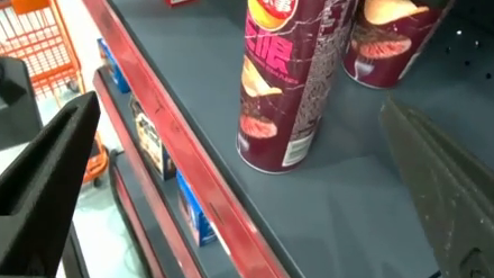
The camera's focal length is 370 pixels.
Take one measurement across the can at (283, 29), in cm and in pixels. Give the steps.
Actual size ≈ 6.4 cm
Endpoints: (245, 17), (342, 48)
Apparent size = √((342 − 245)² + (48 − 17)²) = 102 px
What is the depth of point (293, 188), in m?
0.310
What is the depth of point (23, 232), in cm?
7.2
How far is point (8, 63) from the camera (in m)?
0.569
